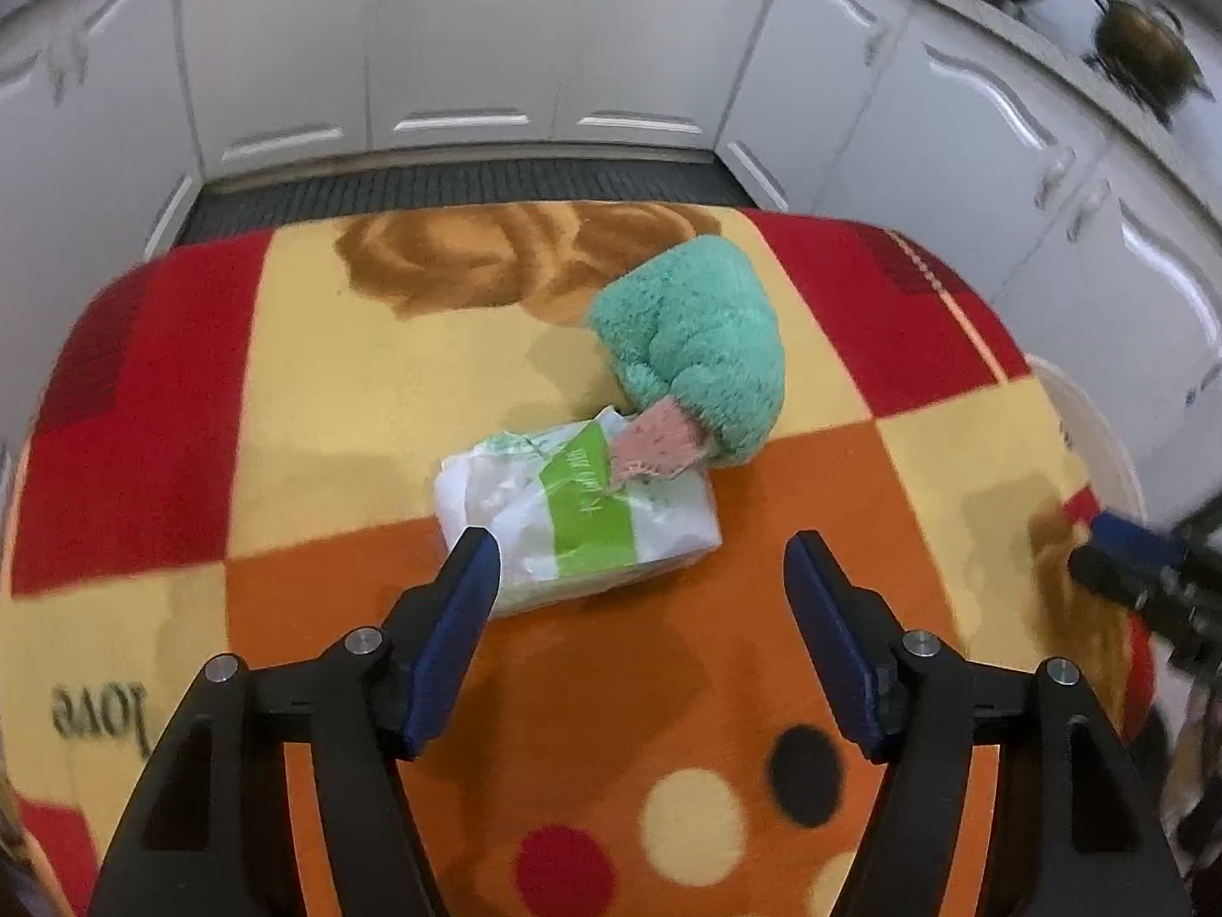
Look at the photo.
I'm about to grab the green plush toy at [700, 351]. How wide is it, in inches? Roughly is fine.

It measures about 2 inches.

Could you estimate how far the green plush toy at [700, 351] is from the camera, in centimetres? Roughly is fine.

Maybe 14 centimetres.

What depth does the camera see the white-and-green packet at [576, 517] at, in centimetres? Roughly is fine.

It's about 14 centimetres away.

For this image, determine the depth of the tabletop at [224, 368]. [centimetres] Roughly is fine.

The depth is 16 centimetres.

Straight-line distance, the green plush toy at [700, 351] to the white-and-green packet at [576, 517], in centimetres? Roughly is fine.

I get 6 centimetres.

